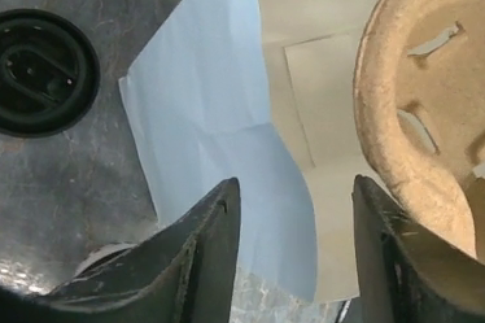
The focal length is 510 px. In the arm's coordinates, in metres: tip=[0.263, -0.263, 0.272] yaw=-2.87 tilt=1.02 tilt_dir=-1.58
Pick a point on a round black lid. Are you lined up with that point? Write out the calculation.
Round black lid: pixel (26, 70)
Going straight down, the gripper lands at: (285, 183)
Gap right in the image ~ -0.091 m
Gap up in the image ~ 0.069 m
Image right, in the arm's axes = (cos(yaw), sin(yaw)) = (cos(-2.87), sin(-2.87)) = (-0.963, -0.268)
Image up, in the arm's axes = (-sin(yaw), cos(yaw)) = (0.268, -0.963)
Move = gap right * image right + gap up * image up = -0.091 * (-0.963, -0.268) + 0.069 * (0.268, -0.963) = (0.106, -0.042) m
Target = tip + move = (0.263, -0.263) + (0.106, -0.042) = (0.369, -0.305) m
Distance to move = sqrt(0.106**2 + (-0.042)**2) = 0.114 m
Lined up (within 0.02 m)? 0.114 >= 0.02, so no
